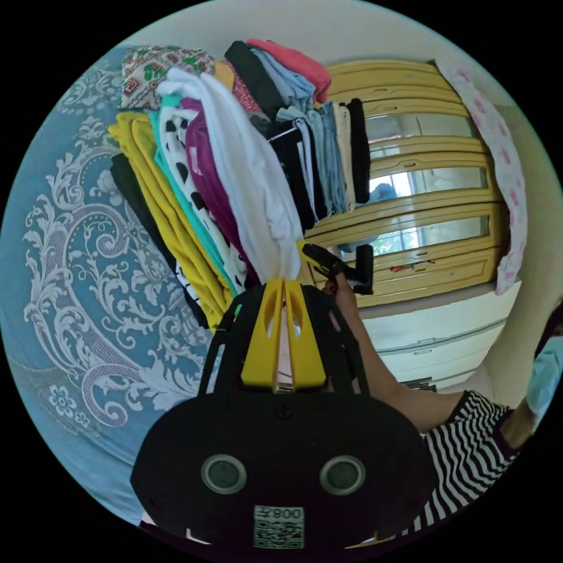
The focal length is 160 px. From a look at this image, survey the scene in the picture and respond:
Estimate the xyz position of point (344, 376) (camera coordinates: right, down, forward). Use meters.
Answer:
(0.026, 0.039, 0.062)

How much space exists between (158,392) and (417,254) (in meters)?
1.662

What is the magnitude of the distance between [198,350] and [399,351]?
7.189ft

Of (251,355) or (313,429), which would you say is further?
(251,355)

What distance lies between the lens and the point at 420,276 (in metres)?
1.163

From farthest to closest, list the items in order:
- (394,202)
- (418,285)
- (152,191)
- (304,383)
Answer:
(418,285)
(394,202)
(152,191)
(304,383)

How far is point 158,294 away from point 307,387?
11.25 inches

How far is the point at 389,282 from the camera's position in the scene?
1.336m

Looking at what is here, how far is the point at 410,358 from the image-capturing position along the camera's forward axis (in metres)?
1.608

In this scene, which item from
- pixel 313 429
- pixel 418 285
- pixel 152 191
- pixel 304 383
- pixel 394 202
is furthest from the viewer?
pixel 418 285

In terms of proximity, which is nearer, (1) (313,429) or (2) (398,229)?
(1) (313,429)

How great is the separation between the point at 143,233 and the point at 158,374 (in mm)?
241

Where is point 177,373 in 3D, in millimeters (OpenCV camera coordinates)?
(-190, 157, 232)

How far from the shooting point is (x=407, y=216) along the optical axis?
97.4cm

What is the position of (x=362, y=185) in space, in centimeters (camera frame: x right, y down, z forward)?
(27.2, -35.3, 47.4)

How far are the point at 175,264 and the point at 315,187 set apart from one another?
0.490 metres

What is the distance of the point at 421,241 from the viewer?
103.9cm

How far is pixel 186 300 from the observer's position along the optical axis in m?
0.278

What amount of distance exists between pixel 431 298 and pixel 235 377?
1879mm

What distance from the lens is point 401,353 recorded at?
5.364 ft

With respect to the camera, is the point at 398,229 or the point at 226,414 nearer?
the point at 226,414

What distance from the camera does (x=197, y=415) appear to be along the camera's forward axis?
4.2 centimetres

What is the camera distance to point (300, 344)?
77mm
